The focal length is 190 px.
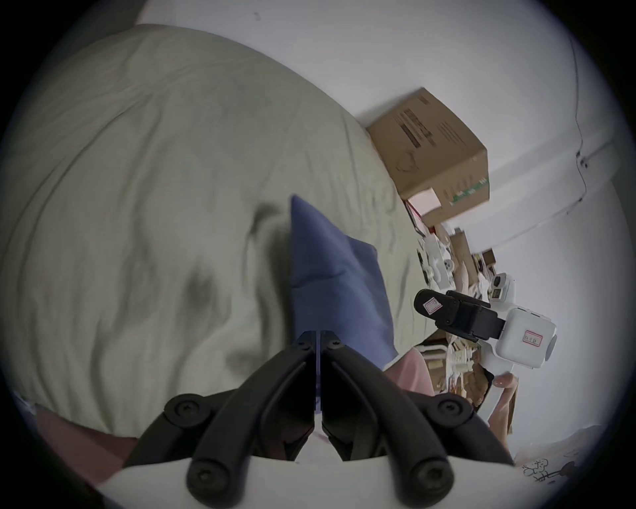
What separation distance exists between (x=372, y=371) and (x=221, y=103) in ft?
1.33

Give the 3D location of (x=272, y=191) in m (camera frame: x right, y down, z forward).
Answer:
(-0.064, -0.089, 0.247)

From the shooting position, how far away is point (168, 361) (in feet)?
0.33

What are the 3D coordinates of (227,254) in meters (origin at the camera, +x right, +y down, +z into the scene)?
(-0.090, -0.001, 0.174)

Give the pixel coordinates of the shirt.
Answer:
(331,276)

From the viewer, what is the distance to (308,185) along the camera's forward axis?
311mm

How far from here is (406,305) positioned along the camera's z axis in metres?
0.42

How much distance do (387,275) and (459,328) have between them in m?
0.23

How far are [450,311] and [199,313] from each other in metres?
0.27

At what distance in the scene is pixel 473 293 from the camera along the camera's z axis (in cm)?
140.5

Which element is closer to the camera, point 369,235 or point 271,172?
point 271,172

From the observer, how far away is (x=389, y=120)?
0.91m

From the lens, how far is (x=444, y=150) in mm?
662

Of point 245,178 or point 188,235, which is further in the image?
point 245,178

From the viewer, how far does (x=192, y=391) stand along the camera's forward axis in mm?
103

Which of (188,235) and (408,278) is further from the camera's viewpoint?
(408,278)

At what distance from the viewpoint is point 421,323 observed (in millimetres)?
456

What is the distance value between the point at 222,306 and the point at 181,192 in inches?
4.90
